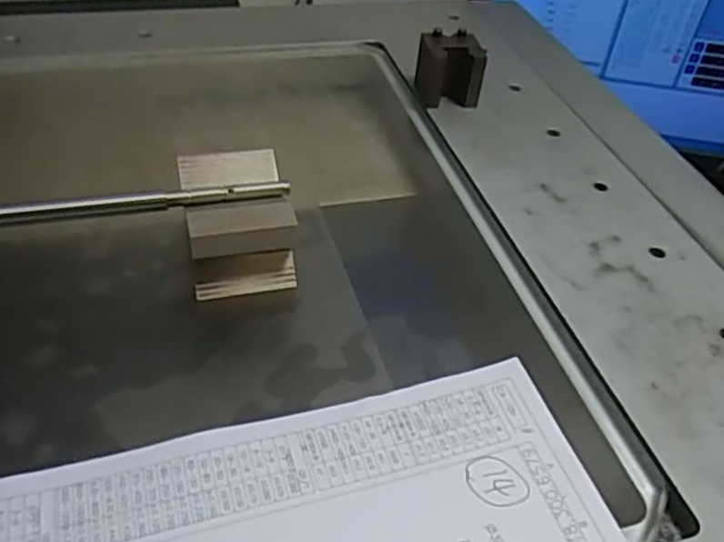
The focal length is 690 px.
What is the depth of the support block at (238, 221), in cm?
26.5
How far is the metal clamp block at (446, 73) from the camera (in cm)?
39.2
